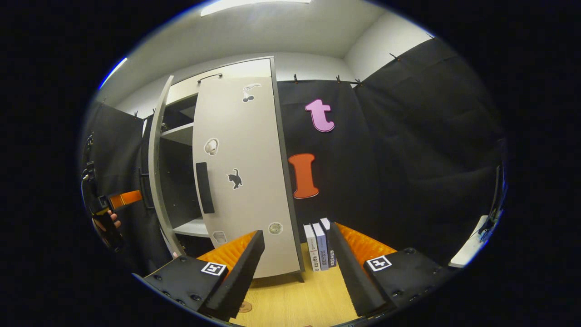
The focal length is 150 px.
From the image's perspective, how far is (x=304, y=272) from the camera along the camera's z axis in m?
0.626

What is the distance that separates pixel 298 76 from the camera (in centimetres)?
137.7

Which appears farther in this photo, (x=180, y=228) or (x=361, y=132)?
(x=361, y=132)

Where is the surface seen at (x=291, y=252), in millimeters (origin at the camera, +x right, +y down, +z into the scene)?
(0, 355, 450)

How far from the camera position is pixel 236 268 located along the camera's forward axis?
7.2 cm

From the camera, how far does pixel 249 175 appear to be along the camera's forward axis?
446 mm

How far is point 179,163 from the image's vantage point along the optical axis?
60.6 centimetres

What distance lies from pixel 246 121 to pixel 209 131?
137 mm

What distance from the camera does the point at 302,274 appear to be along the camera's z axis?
607 millimetres

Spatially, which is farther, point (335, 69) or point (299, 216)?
point (335, 69)

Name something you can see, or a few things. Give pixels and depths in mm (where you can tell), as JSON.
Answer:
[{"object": "shelf", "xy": [174, 134], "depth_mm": 475}, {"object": "wooden floor", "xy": [295, 299]}]

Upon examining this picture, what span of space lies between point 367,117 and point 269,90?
3.205 ft

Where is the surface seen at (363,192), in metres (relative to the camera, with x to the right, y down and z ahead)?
(0.579, 0.227, 1.036)

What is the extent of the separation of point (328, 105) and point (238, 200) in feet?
3.532

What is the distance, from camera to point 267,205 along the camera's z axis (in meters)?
0.448

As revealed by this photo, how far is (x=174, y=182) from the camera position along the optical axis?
545 mm

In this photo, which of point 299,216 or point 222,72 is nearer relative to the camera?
point 222,72

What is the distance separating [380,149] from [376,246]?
1155 mm
